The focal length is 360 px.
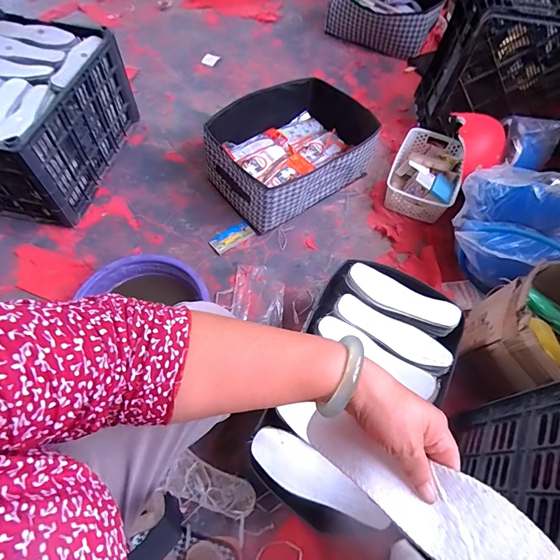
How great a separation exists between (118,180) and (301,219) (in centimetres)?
57.3

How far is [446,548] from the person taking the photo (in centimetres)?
28.6

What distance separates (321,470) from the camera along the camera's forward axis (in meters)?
0.577

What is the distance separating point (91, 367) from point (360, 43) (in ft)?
5.898

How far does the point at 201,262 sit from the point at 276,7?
4.573 ft

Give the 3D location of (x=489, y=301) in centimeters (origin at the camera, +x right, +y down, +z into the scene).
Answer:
(48.9, 5.1, 83.8)

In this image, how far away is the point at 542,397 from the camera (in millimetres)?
480

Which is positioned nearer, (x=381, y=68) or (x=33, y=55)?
(x=33, y=55)

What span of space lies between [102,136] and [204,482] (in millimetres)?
1000

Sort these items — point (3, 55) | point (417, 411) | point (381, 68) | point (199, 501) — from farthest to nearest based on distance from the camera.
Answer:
1. point (381, 68)
2. point (3, 55)
3. point (199, 501)
4. point (417, 411)

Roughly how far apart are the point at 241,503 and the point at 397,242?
76.0cm

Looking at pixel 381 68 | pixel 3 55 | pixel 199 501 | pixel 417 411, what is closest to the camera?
pixel 417 411

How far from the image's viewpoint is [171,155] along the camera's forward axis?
117.6 centimetres

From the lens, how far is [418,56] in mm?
1477

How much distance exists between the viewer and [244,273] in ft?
3.107

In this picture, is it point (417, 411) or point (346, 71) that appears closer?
point (417, 411)

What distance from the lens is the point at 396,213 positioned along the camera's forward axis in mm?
1088

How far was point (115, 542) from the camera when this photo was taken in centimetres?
25.0

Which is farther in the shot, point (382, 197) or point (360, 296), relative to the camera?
point (382, 197)

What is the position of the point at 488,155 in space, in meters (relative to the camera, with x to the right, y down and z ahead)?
(0.587, -0.352, 1.012)

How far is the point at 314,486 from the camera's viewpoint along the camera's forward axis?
1.865ft

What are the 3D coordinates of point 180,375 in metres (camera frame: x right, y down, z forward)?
(-0.080, 0.077, 0.290)

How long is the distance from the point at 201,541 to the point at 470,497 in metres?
0.557
